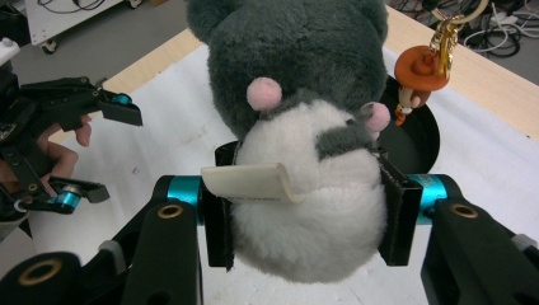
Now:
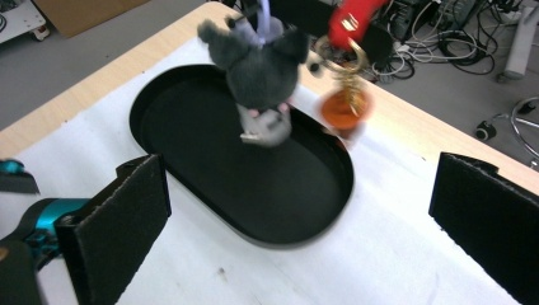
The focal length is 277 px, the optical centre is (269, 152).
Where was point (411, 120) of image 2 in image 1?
[517, 93]
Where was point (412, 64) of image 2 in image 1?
[518, 39]
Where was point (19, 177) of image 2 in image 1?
[129, 108]
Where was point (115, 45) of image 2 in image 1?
hidden
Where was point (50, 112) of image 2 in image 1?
[146, 64]
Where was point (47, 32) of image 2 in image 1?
[139, 0]
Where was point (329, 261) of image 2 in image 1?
hidden
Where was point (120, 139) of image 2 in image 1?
[204, 90]
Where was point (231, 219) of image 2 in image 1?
hidden
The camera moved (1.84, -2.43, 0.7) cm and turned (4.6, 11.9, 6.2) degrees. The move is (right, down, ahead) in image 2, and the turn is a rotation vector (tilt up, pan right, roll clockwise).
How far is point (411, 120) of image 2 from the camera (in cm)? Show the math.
In image 1: (517, 93)
Lens distortion: small
Without the rotation = (517, 93) rotated by (-4.6, -11.9, -6.2) degrees = (421, 103)
Parallax in y = 103 - 120 = -17 px
Pixels from centre = 103 - 152 = -49 px
Depth = (focal length * move down - pixels from centre * move ahead) / parallax = (277 * (-2.43) - (-49) * 0.7) / (-17) = (-673.11 - (-34.3)) / (-17) = -638.81 / (-17) = 37.6 cm
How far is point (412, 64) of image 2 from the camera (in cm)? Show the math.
In image 1: (518, 39)
Lens distortion: small
Without the rotation = (518, 39) rotated by (-4.6, -11.9, -6.2) degrees = (414, 58)
Parallax in y = 58 - 64 = -6 px, too small to triangulate
Depth by eye ≈ 127.5 cm
